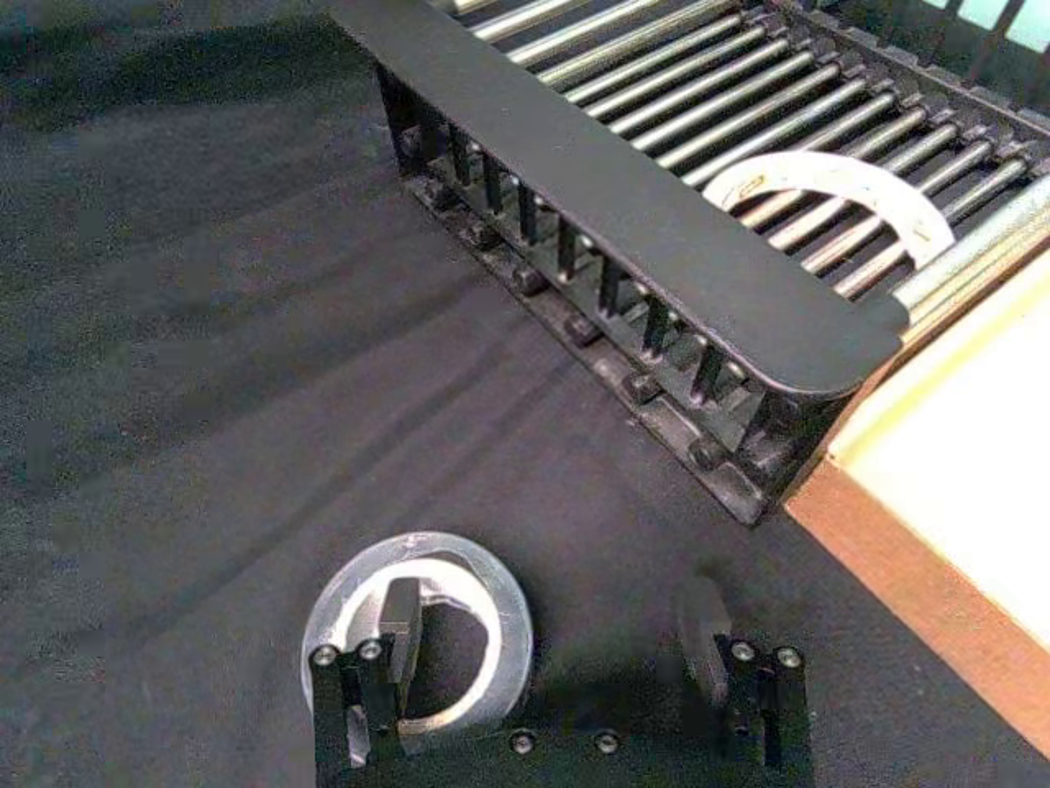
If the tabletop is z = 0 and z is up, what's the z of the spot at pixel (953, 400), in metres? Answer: 0.00m
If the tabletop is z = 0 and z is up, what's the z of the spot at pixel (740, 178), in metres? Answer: 0.02m
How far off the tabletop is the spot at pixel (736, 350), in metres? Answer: 0.09m
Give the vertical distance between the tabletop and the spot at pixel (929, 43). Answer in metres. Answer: 0.03m
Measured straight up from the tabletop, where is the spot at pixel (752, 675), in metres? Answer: 0.05m
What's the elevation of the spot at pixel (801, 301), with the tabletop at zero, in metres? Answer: 0.09m
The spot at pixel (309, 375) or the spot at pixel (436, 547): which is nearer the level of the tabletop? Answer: the spot at pixel (309, 375)
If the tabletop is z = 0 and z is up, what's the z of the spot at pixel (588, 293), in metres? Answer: 0.02m
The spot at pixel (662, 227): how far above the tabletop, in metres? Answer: 0.09m
